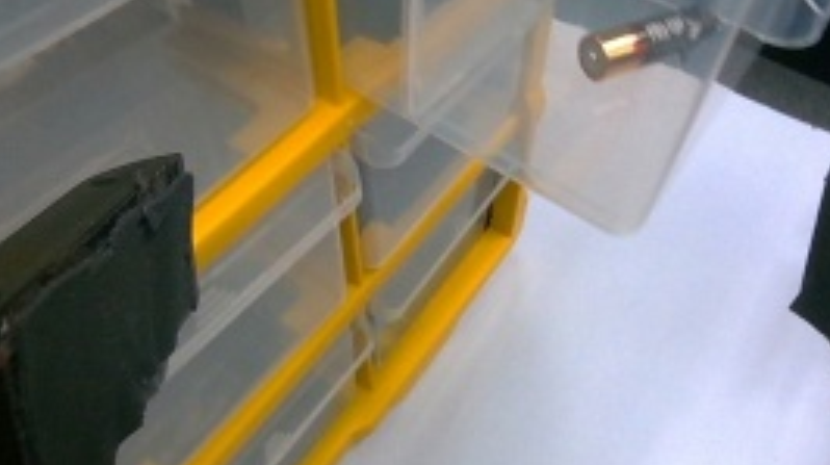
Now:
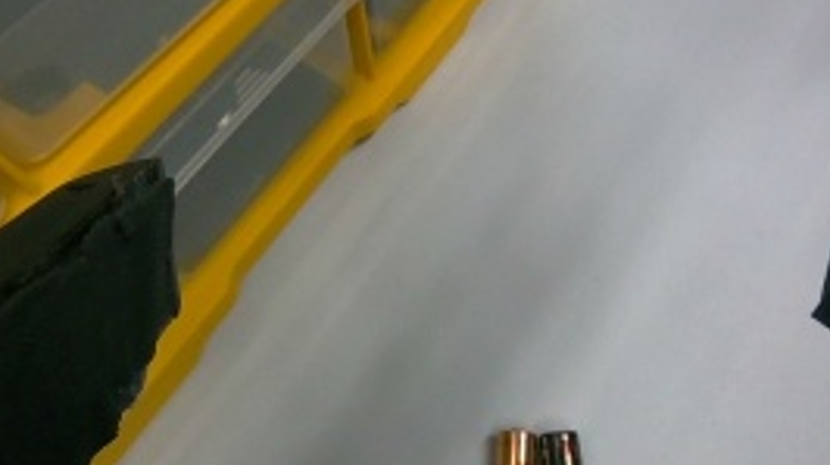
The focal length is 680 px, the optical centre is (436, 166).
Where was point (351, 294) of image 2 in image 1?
out of view
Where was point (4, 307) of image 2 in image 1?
on the gripper
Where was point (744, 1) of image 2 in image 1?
[690, 309]
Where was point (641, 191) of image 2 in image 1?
out of view
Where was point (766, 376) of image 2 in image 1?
out of view
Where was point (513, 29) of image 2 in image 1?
[493, 330]
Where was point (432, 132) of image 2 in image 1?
[421, 431]
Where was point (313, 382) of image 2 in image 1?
out of view
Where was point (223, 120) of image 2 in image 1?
out of view
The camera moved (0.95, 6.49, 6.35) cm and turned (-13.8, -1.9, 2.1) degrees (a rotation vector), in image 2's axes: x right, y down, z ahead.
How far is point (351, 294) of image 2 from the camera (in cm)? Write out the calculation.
Same point in image 1: out of view, so can't triangulate
Depth by eye ≈ 27.4 cm
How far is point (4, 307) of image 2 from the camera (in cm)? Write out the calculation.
Same point in image 1: it moves with the camera, so can't triangulate
Depth by eye ≈ 6.1 cm
